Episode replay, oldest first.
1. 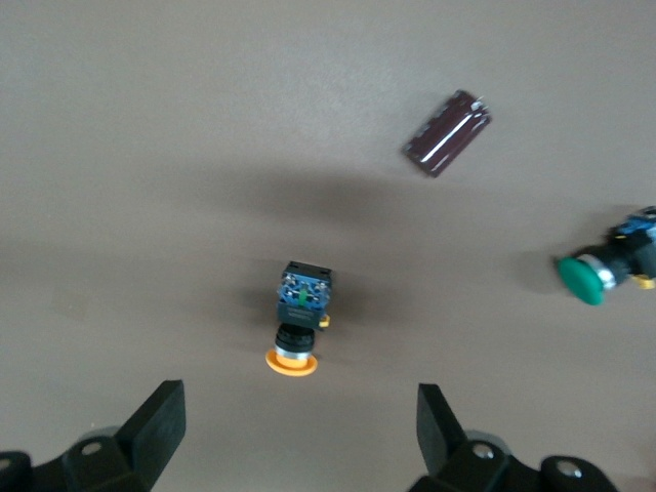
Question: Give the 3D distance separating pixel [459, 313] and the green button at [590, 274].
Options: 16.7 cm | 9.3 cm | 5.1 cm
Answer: 9.3 cm

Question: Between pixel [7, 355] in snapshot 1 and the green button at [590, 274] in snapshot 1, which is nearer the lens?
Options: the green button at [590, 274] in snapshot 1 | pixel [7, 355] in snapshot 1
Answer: the green button at [590, 274] in snapshot 1

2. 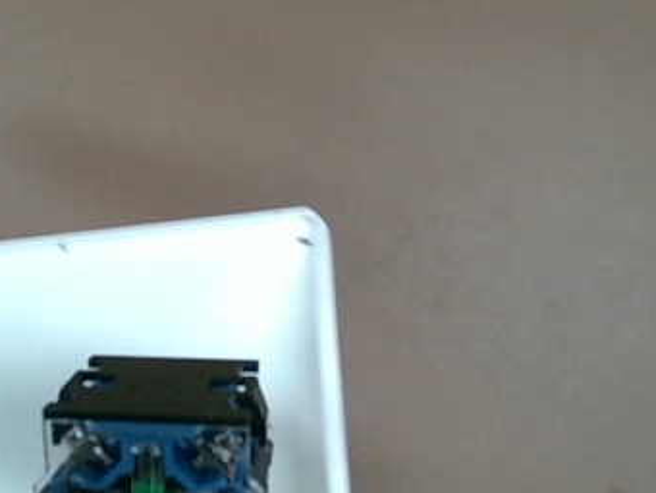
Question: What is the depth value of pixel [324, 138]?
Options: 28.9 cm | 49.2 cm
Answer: 49.2 cm

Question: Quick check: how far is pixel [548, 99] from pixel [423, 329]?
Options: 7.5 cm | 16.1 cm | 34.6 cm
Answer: 16.1 cm

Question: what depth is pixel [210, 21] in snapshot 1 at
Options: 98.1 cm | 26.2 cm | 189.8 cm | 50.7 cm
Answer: 26.2 cm

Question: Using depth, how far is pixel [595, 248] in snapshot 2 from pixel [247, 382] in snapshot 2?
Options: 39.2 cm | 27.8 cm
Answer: 39.2 cm

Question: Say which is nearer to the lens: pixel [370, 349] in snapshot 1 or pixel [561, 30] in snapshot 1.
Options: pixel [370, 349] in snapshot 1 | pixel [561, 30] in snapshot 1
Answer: pixel [561, 30] in snapshot 1

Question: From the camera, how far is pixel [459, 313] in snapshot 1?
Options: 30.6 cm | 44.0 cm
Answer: 30.6 cm

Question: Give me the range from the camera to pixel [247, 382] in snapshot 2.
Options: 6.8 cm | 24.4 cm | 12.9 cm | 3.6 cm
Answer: 12.9 cm

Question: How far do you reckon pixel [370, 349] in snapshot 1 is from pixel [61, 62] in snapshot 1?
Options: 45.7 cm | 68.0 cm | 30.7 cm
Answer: 30.7 cm

